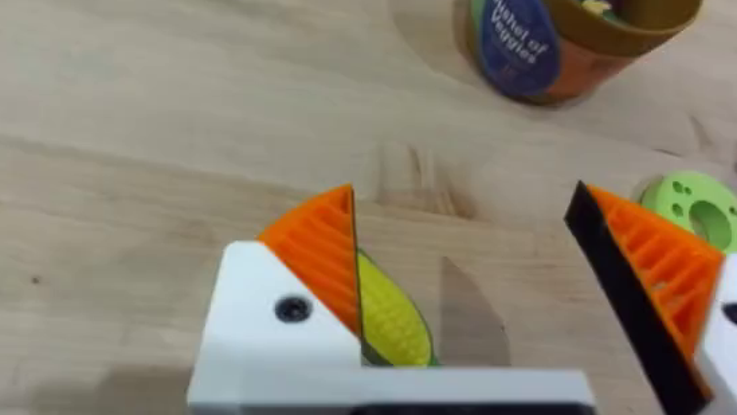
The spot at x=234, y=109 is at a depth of 7.3 in.
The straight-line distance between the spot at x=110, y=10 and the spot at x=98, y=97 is 1.5 in.
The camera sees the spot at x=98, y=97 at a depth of 6.7 in.
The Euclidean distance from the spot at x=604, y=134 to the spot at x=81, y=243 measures 8.9 in.
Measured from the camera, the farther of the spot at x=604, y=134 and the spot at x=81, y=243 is the spot at x=604, y=134.
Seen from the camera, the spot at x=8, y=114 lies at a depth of 6.4 in.
